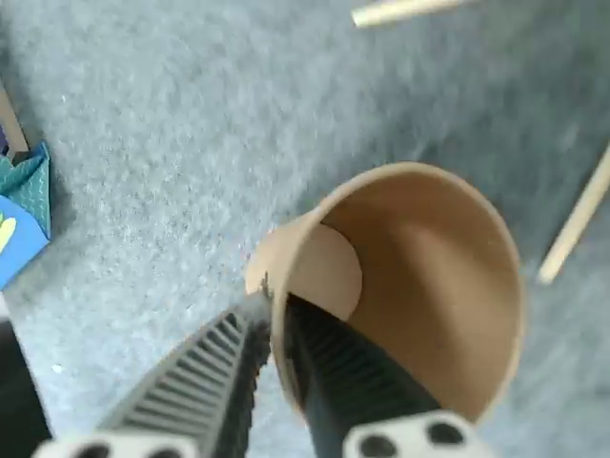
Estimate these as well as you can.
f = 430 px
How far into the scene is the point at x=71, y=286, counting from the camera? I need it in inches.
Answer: 13.4
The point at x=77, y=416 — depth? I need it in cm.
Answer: 35.1
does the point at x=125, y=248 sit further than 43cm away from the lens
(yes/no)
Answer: no
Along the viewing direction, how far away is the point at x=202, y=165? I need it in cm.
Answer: 25.2
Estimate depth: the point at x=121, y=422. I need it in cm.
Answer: 8.0
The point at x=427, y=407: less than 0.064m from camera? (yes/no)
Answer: no
